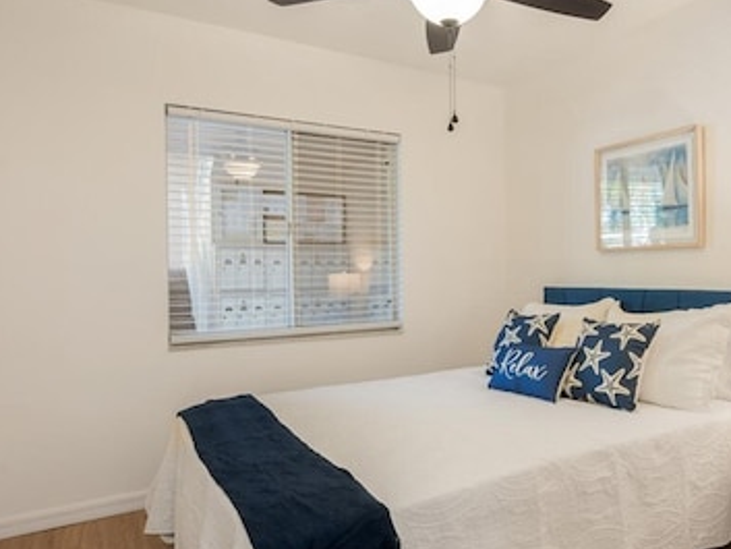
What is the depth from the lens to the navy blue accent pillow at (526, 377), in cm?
266.2
